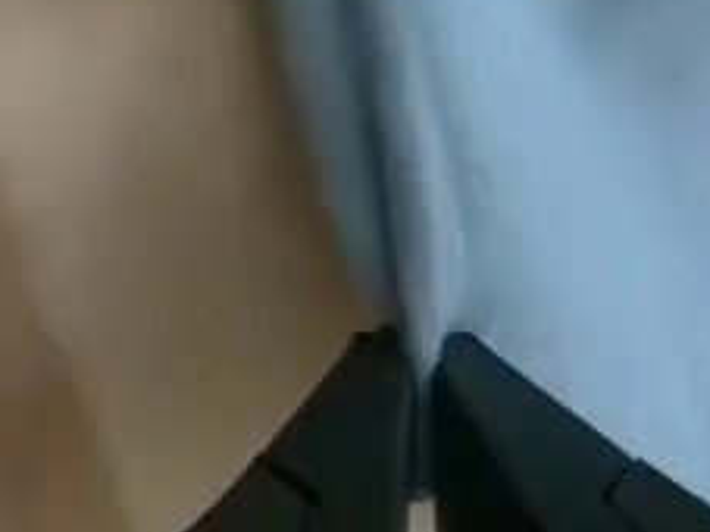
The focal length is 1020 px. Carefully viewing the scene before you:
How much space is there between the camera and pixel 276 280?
17.1 cm

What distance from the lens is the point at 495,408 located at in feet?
0.280

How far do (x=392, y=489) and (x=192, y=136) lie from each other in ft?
0.340

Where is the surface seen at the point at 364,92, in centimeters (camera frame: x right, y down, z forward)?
(0.2, -2.9, 17.0)

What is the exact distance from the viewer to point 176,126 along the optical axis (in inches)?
6.46

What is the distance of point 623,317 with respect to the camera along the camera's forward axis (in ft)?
0.655

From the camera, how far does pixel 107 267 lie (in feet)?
0.523

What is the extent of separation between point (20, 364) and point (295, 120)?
0.197 feet

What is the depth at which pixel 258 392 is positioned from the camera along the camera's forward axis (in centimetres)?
16.9

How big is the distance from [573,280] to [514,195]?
22mm

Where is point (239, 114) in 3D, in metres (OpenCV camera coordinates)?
(-0.019, -0.026, 0.170)

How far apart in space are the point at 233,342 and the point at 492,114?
0.061 m

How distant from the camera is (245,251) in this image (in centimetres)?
16.8

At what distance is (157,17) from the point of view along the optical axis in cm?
16.3

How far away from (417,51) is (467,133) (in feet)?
0.055

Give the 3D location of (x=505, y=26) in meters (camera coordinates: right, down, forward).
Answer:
(0.028, -0.045, 0.188)

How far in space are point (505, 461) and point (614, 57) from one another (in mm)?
148

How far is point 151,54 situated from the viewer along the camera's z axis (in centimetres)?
16.2
